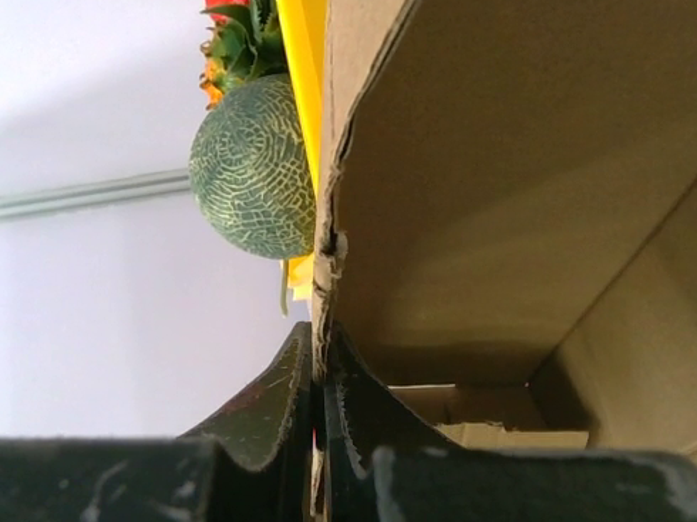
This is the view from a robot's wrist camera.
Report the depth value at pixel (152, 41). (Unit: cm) Close to 67.3 cm.
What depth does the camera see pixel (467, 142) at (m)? About 0.135 m.
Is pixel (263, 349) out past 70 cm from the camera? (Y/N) Y.
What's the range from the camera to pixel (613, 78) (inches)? Estimated at 5.0 in.
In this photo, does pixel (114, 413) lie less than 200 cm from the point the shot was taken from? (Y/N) Y.
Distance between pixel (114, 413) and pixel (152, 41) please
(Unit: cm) Best guess: 52.6 cm.
